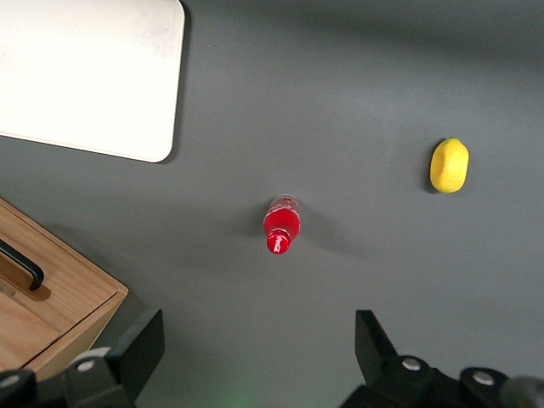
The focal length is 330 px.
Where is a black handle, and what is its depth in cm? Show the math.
Location: (12, 252)
Edge pixels: (8, 244), (39, 284)
Size in the image = sqrt((39 - 8)**2 + (284 - 244)**2) = 51 px
Physical size ~ 7.9 cm
Depth = focal length * physical size / size in the image = 330 * 7.9 / 51 = 51.1 cm
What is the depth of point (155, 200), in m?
0.59
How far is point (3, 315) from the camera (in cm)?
42.8
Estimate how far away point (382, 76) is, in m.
0.52
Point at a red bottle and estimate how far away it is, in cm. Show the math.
Location: (282, 218)
Edge pixels: (263, 224), (300, 224)
Size in the image = 300 - 263 = 37 px
Physical size ~ 5.2 cm
Depth = focal length * physical size / size in the image = 330 * 5.2 / 37 = 46.4 cm
